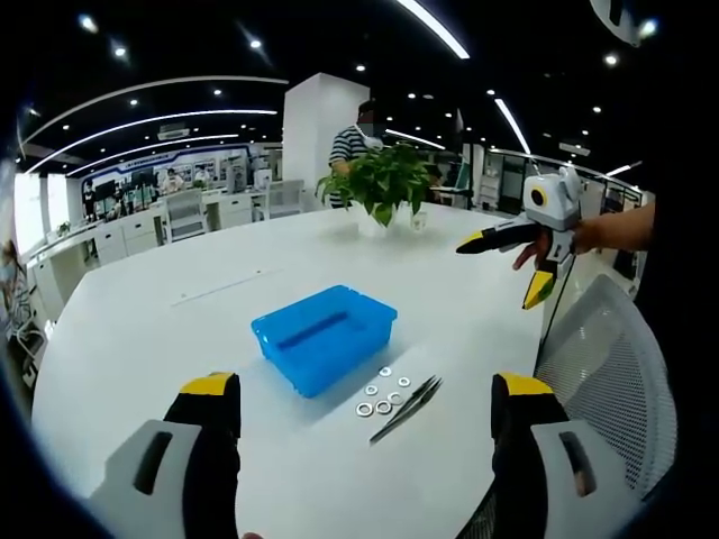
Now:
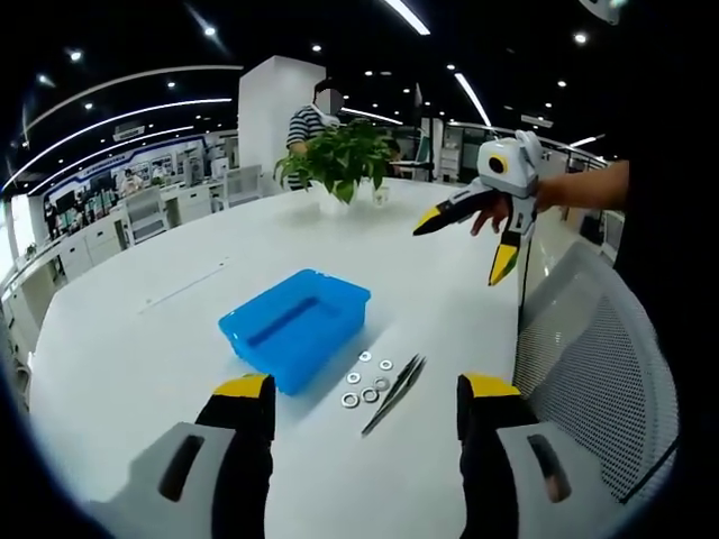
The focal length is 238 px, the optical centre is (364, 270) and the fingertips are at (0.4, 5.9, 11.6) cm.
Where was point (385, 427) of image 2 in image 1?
[395, 438]
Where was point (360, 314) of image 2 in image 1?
[385, 332]
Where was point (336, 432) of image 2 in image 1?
[347, 438]
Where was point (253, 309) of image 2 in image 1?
[284, 316]
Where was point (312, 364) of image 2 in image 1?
[334, 373]
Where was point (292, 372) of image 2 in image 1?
[314, 377]
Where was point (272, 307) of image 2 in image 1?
[303, 316]
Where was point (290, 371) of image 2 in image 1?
[312, 376]
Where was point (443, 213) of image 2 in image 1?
[485, 237]
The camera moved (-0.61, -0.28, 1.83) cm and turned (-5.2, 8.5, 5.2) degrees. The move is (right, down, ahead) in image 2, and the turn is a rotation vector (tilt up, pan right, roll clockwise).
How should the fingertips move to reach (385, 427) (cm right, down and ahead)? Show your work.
In image 1: (395, 438)
Lens distortion: too large to triangulate
Depth by eye ~ 19.3 cm
Right of the camera ~ 2.0 cm
Down from the camera ~ 15.3 cm
Offset = (right, down, depth) - fingertips = (2.0, 15.3, 19.3) - (0.4, 5.9, 11.6) = (1.6, 9.4, 7.7) cm
Between the fingers? no
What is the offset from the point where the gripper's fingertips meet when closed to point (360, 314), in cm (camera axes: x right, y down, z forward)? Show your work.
In image 1: (385, 332)
Lens distortion: small
Corrected for the turn = (385, 332) rotated by (5.2, -8.5, -5.2) degrees = (354, 309)
Shift in x = 354 - 360 = -6 px, too small to triangulate
Depth by eye ~ 30.5 cm
Right of the camera ~ -0.5 cm
Down from the camera ~ 5.8 cm
Offset = (right, down, depth) - fingertips = (-0.5, 5.8, 30.5) - (0.4, 5.9, 11.6) = (-0.9, -0.1, 18.9) cm
Between the fingers? no
